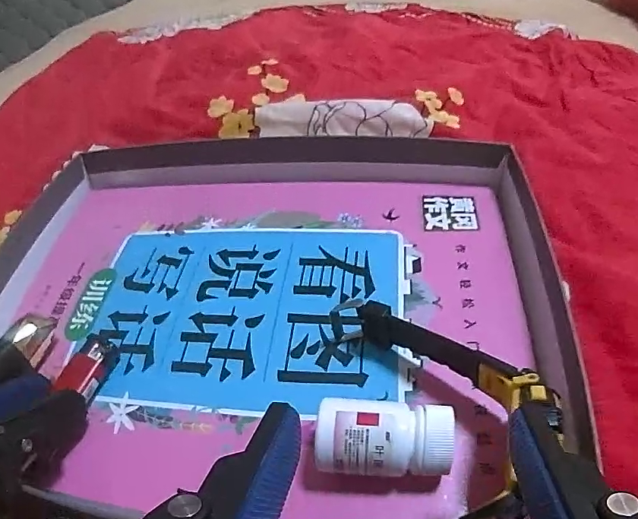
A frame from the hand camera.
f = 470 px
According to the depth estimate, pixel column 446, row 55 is 46.2 centimetres from the camera.
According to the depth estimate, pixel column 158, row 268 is 25.3 centimetres from the camera.
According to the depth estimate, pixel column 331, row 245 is 25.2 centimetres from the camera.
